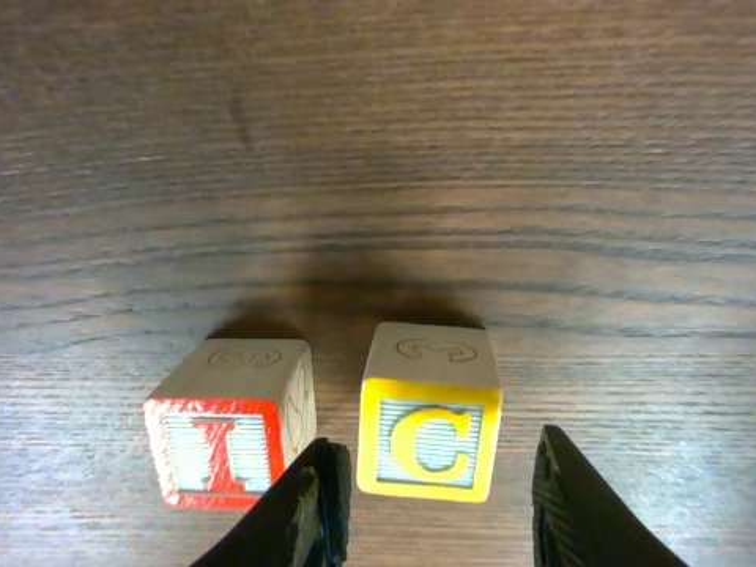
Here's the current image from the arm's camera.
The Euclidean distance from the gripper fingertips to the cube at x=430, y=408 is 15 mm.
